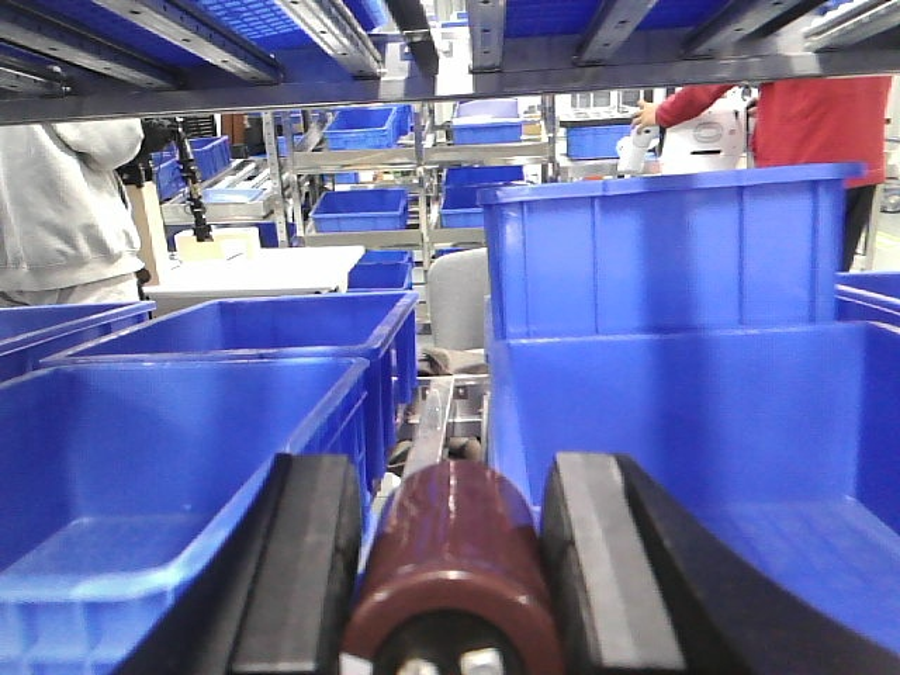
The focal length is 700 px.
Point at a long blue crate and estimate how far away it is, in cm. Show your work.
Location: (717, 249)
Edges: (489, 267), (838, 241)
Apparent size = sqrt((838 - 489)^2 + (267 - 241)^2) = 350 px
Physical size: about 30.5 cm
Distance = focal length * physical size / apparent size = 700 * 30.5 / 350 = 61.0 cm
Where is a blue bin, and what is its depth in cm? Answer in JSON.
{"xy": [135, 463], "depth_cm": 68.7}
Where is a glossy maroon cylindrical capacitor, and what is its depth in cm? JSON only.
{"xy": [454, 549], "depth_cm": 10.0}
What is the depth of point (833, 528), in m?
0.582
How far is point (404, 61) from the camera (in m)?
0.906
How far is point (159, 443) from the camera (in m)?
0.681
